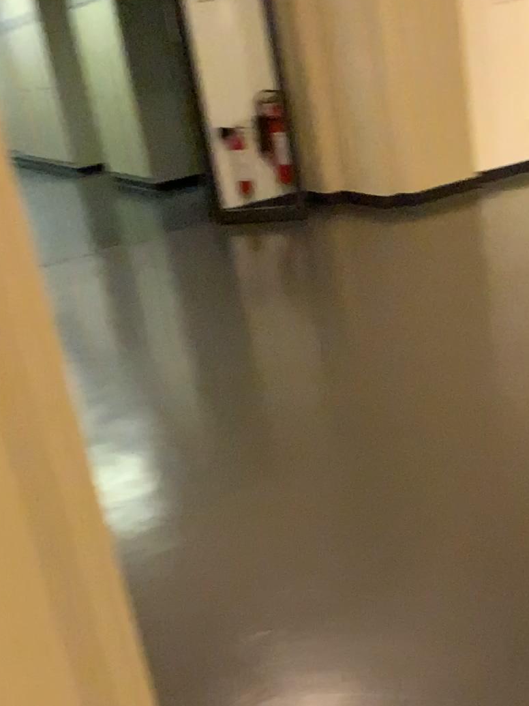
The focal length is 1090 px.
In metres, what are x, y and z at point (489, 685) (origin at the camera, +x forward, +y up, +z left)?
(2.29, -0.72, -0.49)

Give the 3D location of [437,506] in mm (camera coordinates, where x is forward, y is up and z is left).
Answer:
(3190, -455, -514)

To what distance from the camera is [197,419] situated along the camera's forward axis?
4.30 m

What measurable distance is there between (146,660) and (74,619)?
3.67 ft

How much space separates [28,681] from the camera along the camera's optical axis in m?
1.43

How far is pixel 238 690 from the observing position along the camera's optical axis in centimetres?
244

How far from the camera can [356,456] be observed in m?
3.68

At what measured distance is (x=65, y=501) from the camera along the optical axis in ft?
5.06

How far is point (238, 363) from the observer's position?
16.1ft

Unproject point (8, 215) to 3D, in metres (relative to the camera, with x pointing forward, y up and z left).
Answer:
(1.47, 0.18, 0.34)

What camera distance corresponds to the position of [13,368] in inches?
57.6

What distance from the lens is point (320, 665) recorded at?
249 centimetres

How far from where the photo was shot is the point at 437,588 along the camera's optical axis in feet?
8.97
